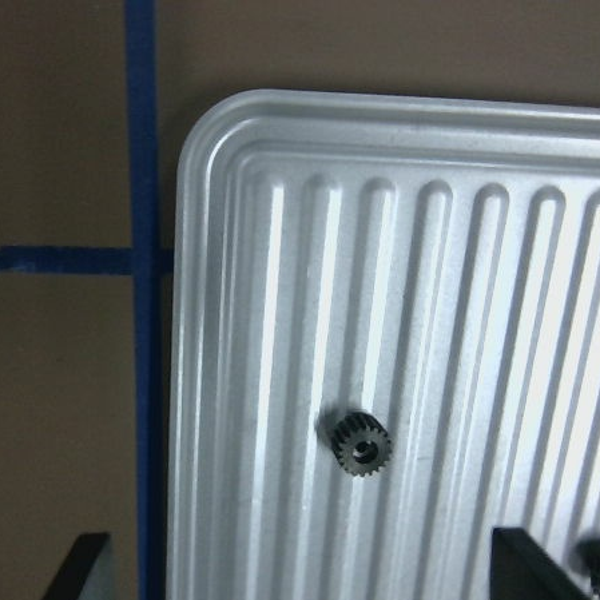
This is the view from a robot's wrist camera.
What's the approach distance from the fingertips to the small black bearing gear at (361,445)?
A: 48 mm B: 80 mm
B
Sideways distance, fingertips to the small black bearing gear at (361,445)?
A: left: 30 mm B: right: 30 mm
B
